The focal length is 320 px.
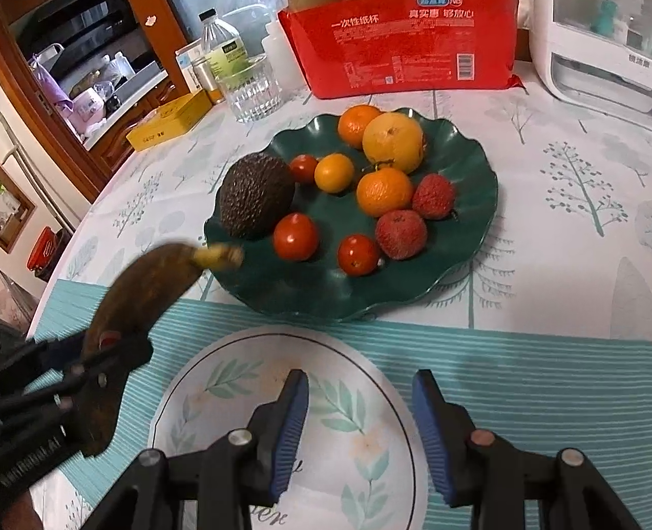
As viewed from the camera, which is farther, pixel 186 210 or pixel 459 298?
pixel 186 210

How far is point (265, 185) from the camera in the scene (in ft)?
0.763

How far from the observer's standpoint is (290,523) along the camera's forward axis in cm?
13.6

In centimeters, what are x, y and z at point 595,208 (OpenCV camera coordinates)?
(22.6, -5.6, 19.0)

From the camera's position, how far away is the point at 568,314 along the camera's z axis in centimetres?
15.6

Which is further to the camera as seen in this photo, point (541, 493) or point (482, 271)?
point (482, 271)

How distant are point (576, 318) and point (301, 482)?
20.1 centimetres

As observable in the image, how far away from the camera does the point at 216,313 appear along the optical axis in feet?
0.786

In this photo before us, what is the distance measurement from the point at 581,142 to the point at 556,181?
0.307ft

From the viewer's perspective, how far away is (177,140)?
19.83 inches

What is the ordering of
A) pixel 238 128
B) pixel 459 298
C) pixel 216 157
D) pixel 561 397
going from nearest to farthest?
pixel 561 397
pixel 459 298
pixel 216 157
pixel 238 128

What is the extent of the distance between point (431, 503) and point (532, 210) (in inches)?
8.75

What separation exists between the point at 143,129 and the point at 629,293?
766mm

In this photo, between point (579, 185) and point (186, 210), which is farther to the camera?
point (186, 210)

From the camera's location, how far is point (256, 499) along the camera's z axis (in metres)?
0.062

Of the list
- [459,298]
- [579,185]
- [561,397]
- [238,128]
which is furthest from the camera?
[238,128]

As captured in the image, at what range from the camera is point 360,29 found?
0.293m

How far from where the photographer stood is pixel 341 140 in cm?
30.7

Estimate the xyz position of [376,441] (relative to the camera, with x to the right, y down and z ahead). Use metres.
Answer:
(0.027, 0.098, 0.153)

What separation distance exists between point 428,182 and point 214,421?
0.224 m

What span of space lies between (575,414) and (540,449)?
0.031 meters

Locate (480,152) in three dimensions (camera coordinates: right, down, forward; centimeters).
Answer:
(12.4, -9.6, 22.3)

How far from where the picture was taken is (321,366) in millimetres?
189
